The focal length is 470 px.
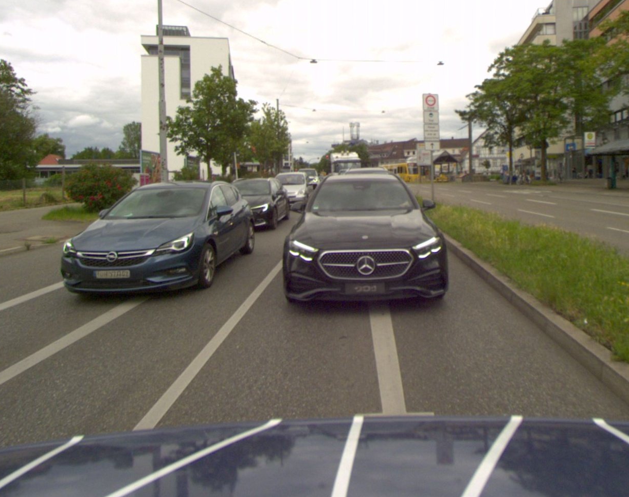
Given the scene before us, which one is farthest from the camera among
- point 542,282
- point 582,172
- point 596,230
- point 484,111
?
point 582,172

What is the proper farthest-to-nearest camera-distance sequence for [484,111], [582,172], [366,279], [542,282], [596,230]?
[582,172] > [484,111] > [596,230] > [542,282] > [366,279]

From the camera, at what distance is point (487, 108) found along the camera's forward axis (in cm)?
4481

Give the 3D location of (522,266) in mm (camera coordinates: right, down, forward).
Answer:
(3007, 246, 6508)

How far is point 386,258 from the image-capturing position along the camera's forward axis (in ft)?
16.2

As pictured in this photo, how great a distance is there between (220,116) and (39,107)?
39.1 m

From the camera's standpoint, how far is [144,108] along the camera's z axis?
248 ft

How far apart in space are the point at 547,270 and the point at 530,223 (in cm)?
916

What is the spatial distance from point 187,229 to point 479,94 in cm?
4350

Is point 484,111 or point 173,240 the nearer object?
point 173,240

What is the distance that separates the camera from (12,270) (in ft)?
31.1

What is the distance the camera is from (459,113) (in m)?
46.3

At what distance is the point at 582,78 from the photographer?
34.4m

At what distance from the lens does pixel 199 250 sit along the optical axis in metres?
6.33

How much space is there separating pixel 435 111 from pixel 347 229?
1127cm

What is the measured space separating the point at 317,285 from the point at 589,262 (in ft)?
12.2

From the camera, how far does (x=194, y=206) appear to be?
9.13 metres

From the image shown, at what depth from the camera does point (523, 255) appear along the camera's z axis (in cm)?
693

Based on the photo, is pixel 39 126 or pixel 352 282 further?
pixel 39 126

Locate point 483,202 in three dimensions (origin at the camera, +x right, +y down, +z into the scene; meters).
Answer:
(8.80, -2.32, 23.09)

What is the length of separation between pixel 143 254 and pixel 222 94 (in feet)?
86.5

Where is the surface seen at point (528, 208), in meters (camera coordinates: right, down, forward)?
(9.45, -1.72, 19.56)

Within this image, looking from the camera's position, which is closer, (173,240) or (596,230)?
(173,240)
